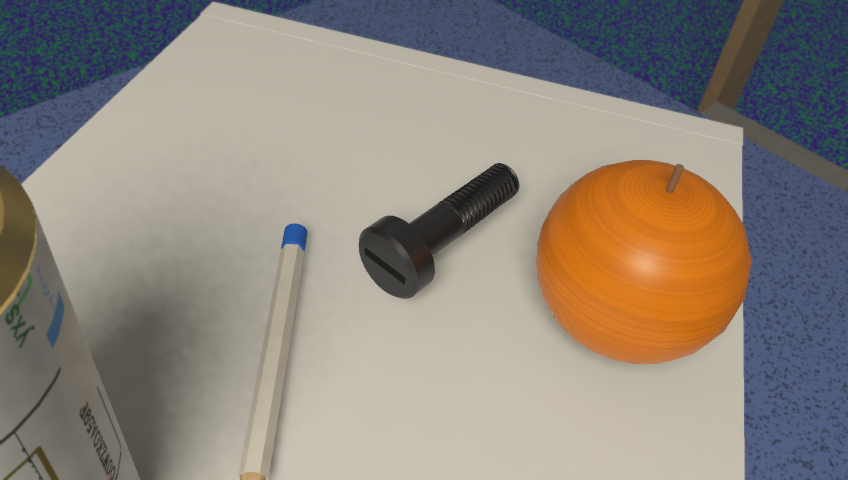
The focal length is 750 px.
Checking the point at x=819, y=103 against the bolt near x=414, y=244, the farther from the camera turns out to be the point at x=819, y=103.
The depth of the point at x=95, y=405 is 165 millimeters.
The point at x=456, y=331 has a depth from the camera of 275 millimeters.
